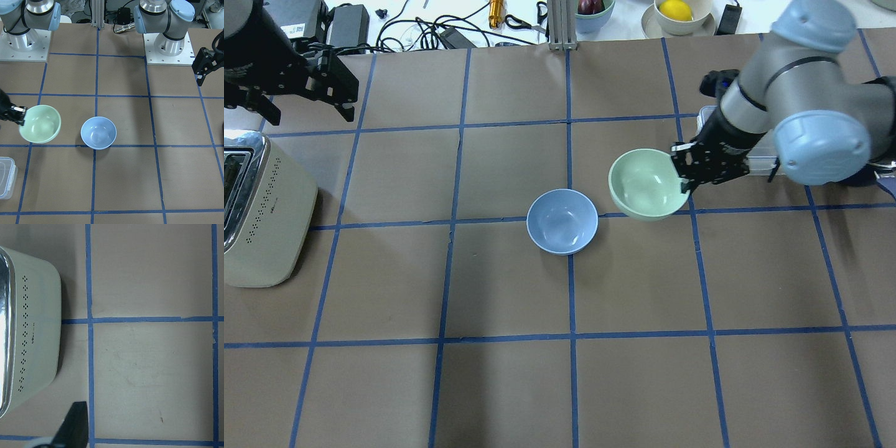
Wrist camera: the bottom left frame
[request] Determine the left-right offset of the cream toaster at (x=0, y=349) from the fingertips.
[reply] 21.0 centimetres left
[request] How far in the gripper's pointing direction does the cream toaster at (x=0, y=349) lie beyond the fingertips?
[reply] 19.8 centimetres
